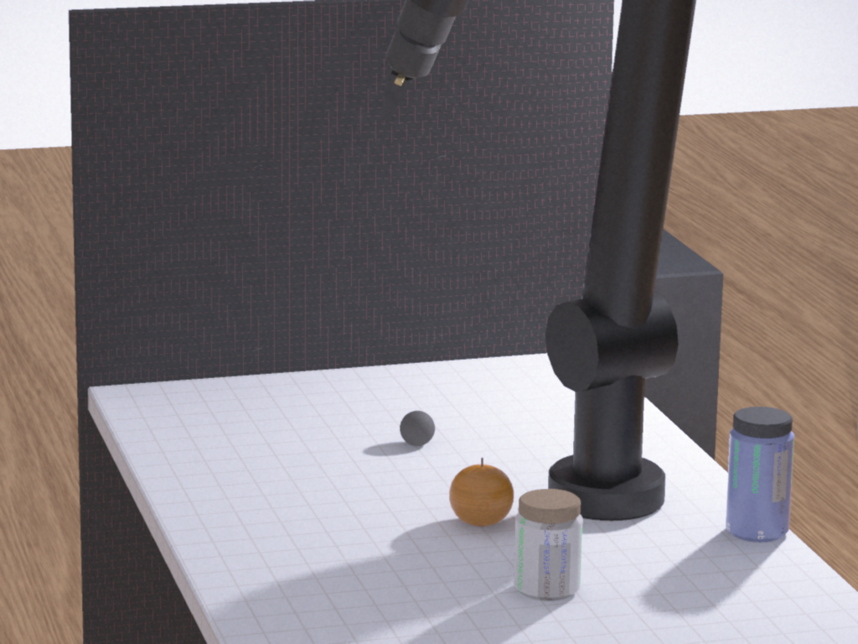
[request] Estimate the camera's range to the ball at (417, 428). No need to be exact.
[reply] approx. 10 ft
[request] Compared to the jar at (548, 544), how much farther from the lens is the point at (659, 402)? No need to be exact.
[reply] approx. 5 ft
[request] Is the camera closer to the point at (116, 388) than to the point at (782, 512)? Return a boolean.
[reply] false
[request] Could you estimate how far the point at (602, 283) is from the camera? No need to be exact.
[reply] approx. 10 ft
[request] Tell me the distance from the viewpoint to the point at (672, 33). No need to be exact.
[reply] approx. 9 ft
[request] Depth estimate for the point at (493, 452), please. No need to be exact.
[reply] approx. 10 ft
[request] What is the distance between the point at (493, 452) and the point at (659, 402), measured point to point? No need to be exact.
[reply] approx. 3 ft
[request] Guess how far the point at (655, 170) is from the lens. No need to be exact.
[reply] approx. 9 ft
